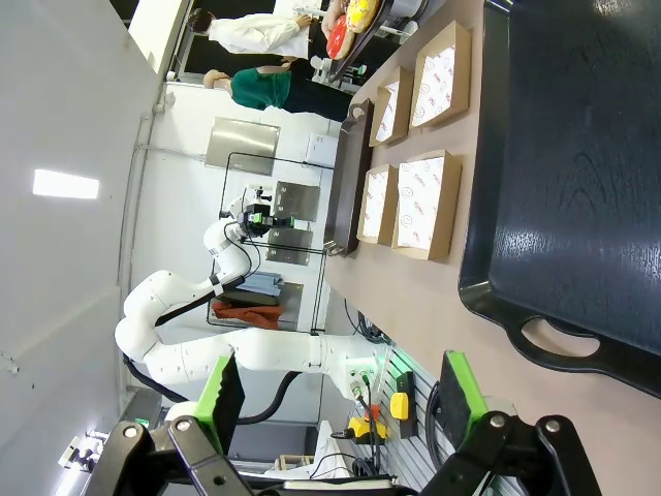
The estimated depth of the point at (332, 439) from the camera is 108 cm.
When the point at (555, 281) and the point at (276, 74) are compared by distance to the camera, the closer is the point at (555, 281).
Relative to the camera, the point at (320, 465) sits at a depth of 106 cm.
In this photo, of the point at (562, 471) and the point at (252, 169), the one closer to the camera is the point at (562, 471).
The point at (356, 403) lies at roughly 97 cm from the camera.
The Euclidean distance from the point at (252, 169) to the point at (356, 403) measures 376 cm.
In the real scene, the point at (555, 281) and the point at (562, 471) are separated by 25 cm, point to point.
